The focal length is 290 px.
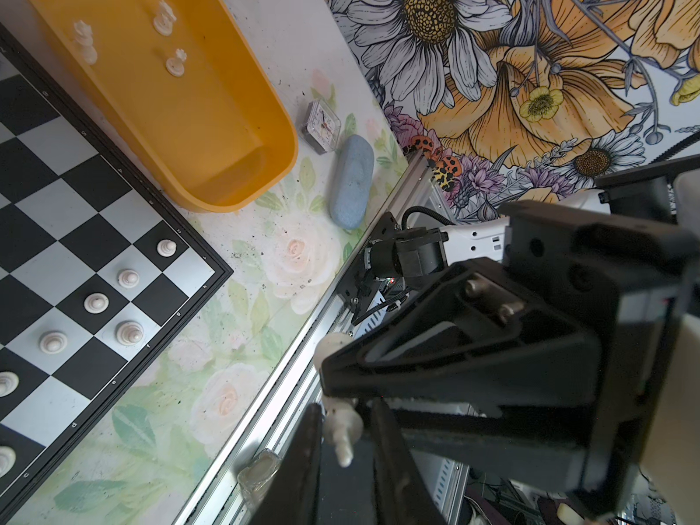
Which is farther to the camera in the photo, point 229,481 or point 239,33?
point 229,481

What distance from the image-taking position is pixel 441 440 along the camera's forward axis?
0.09m

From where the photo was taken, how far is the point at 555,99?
507mm

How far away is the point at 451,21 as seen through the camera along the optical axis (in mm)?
503

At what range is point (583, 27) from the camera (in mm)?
434

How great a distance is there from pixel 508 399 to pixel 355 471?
0.05m

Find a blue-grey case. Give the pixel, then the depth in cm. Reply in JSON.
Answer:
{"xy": [352, 182], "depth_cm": 46.8}

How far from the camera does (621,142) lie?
1.655 ft

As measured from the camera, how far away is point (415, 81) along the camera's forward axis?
594 millimetres

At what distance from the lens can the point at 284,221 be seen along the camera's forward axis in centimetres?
41.7

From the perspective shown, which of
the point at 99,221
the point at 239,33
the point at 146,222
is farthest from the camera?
the point at 239,33

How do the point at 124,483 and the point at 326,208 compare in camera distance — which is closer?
the point at 124,483

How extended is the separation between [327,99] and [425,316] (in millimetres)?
469

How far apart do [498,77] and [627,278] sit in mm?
581

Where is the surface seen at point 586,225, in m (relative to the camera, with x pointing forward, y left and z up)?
(0.092, -0.074, 0.011)

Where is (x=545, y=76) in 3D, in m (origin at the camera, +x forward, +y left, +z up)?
(0.493, -0.332, 0.295)

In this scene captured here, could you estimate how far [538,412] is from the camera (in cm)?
9.6

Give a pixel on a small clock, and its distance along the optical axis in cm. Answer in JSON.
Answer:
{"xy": [323, 126], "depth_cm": 45.1}

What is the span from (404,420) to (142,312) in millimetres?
280
